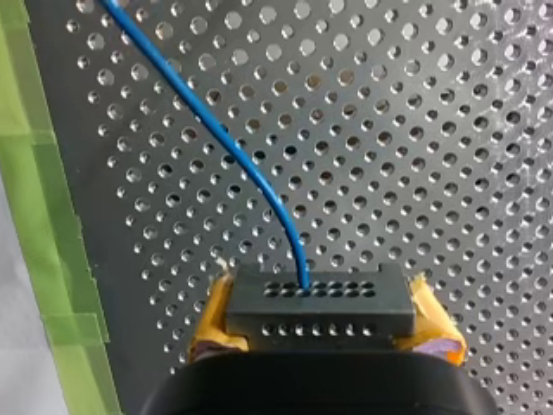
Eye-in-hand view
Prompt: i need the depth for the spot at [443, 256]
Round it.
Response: about 0.35 m

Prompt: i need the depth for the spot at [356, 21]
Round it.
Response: about 0.30 m

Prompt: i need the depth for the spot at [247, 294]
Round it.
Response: about 0.13 m

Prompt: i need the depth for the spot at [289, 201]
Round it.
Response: about 0.34 m

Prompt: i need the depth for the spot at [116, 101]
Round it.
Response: about 0.32 m

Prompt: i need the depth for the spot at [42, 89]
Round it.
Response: about 0.32 m

